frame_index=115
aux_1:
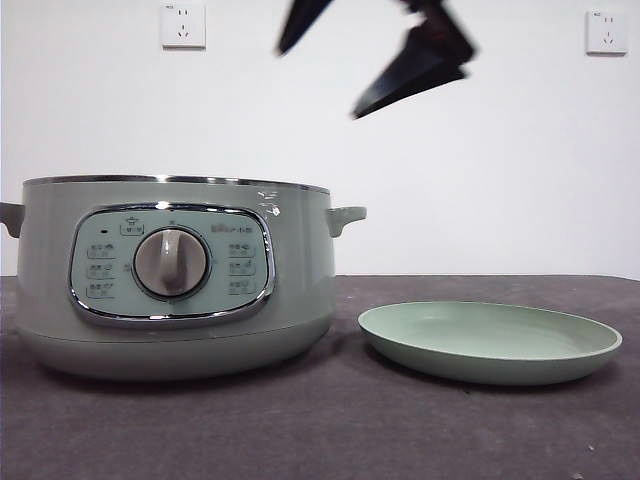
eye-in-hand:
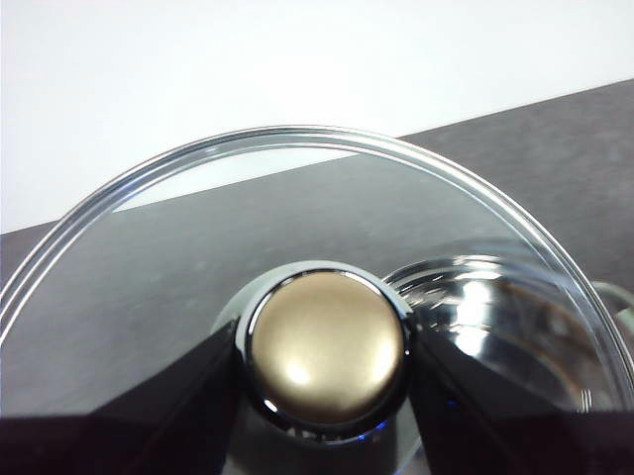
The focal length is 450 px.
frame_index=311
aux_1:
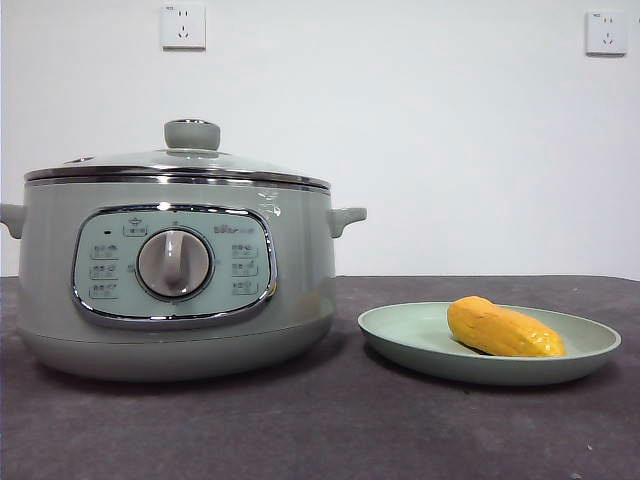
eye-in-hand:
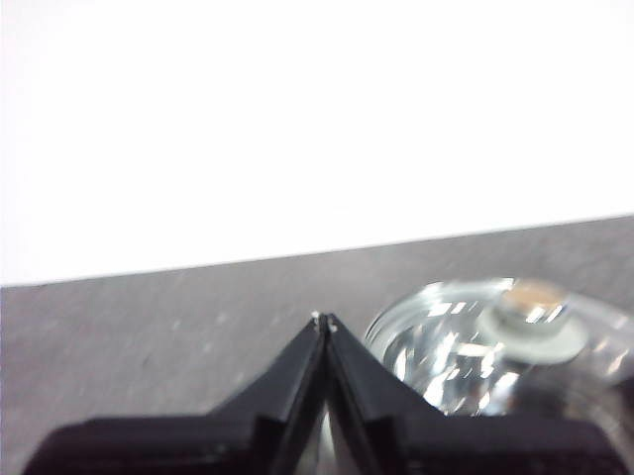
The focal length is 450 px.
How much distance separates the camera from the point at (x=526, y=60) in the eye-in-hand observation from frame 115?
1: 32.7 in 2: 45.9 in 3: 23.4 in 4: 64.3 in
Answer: 1: 32.7 in
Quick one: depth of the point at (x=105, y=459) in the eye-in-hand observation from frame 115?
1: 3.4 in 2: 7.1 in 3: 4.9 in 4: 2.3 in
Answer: 4: 2.3 in
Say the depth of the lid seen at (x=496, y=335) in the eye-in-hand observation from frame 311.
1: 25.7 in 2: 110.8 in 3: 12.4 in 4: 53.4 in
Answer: 3: 12.4 in
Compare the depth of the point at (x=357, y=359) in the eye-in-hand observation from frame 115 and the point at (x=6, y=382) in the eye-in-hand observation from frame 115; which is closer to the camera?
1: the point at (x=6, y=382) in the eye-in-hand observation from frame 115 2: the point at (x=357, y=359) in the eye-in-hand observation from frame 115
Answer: 2: the point at (x=357, y=359) in the eye-in-hand observation from frame 115
